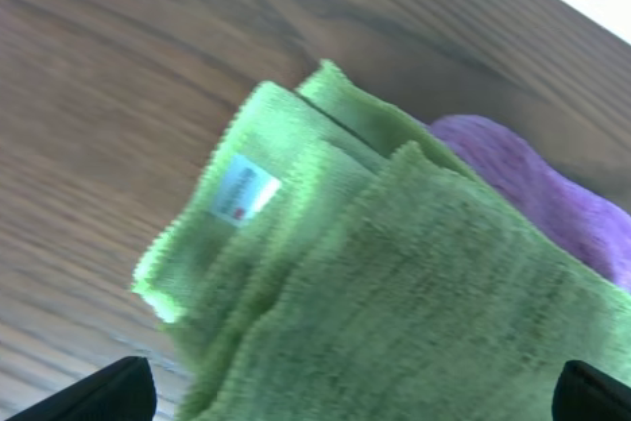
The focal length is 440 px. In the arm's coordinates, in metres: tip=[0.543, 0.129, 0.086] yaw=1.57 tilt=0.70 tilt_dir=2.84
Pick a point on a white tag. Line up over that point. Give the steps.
White tag: pixel (248, 185)
Spot straight below the gripper: (317, 363)
Offset right in the image ≈ -0.023 m
Offset up in the image ≈ 0.055 m
Image right, in the arm's axes = (cos(yaw), sin(yaw)) = (cos(1.57), sin(1.57)) = (0.001, 1.000)
Image up, in the arm's axes = (-sin(yaw), cos(yaw)) = (-1.000, 0.001)
Move = offset right · image right + offset up · image up = -0.023 · (0.001, 1.000) + 0.055 · (-1.000, 0.001) = (-0.055, -0.023) m
Target = tip + move = (0.543, 0.129) + (-0.055, -0.023) = (0.488, 0.106) m
Distance to move = √((-0.055)² + (-0.023)²) = 0.060 m
Lined up before the move (within 0.02 m)? 0.060 ≥ 0.02, so no
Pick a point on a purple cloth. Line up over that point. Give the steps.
Purple cloth: pixel (591, 227)
Spot straight below the gripper: (317, 363)
Offset right in the image ≈ 0.124 m
Offset up in the image ≈ 0.053 m
Image right, in the arm's axes = (cos(yaw), sin(yaw)) = (cos(1.57), sin(1.57)) = (0.001, 1.000)
Image up, in the arm's axes = (-sin(yaw), cos(yaw)) = (-1.000, 0.001)
Move = offset right · image right + offset up · image up = 0.124 · (0.001, 1.000) + 0.053 · (-1.000, 0.001) = (-0.053, 0.124) m
Target = tip + move = (0.543, 0.129) + (-0.053, 0.124) = (0.490, 0.253) m
Distance to move = √((-0.053)² + 0.124²) = 0.135 m
Lined up before the move (within 0.02 m)? 0.135 ≥ 0.02, so no
